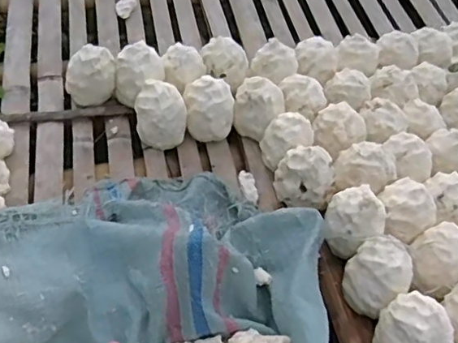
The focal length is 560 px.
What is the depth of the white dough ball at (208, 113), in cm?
97.2
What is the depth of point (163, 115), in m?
0.911
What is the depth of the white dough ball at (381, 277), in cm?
78.7
